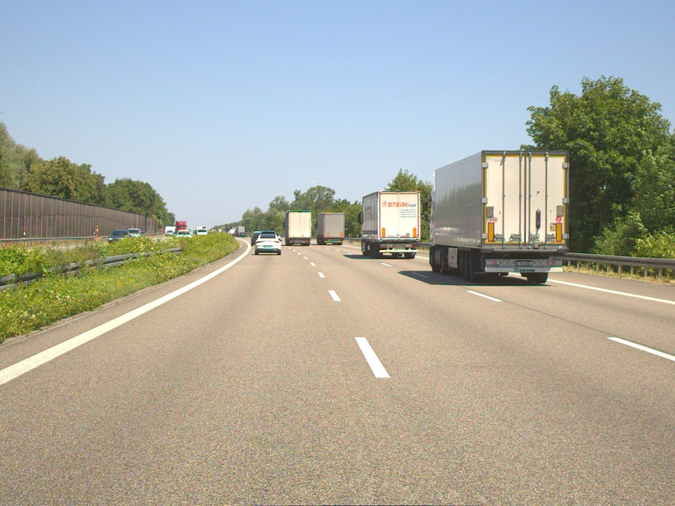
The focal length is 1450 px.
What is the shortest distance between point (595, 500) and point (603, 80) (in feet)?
210

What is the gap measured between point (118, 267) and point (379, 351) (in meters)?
21.1

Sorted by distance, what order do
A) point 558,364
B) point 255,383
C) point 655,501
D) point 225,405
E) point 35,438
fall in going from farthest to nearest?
1. point 558,364
2. point 255,383
3. point 225,405
4. point 35,438
5. point 655,501

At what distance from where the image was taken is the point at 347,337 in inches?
816

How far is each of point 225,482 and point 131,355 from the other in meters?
8.83

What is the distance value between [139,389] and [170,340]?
6494mm

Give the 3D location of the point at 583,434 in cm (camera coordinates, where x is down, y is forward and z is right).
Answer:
(137, 1097, 187)

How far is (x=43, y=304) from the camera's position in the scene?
23.2 metres

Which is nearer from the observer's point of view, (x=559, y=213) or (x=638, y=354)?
(x=638, y=354)

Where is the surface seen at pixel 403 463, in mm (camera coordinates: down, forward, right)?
(1384, 9578, 437)

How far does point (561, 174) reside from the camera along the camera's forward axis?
41641mm

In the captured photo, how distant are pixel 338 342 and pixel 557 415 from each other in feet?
25.7

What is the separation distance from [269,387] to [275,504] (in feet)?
20.1

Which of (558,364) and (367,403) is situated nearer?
(367,403)

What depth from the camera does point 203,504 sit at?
812cm

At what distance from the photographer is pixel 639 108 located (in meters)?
69.3

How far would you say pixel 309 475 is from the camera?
918cm

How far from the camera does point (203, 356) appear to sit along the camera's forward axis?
17803 mm

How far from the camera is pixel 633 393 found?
13.8 metres

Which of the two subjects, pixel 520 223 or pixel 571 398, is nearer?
pixel 571 398

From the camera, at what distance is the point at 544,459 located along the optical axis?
968 centimetres

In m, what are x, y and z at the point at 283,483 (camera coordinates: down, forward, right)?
(1.38, 8.74, -0.33)

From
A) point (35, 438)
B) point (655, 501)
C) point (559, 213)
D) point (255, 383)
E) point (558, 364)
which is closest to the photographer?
point (655, 501)
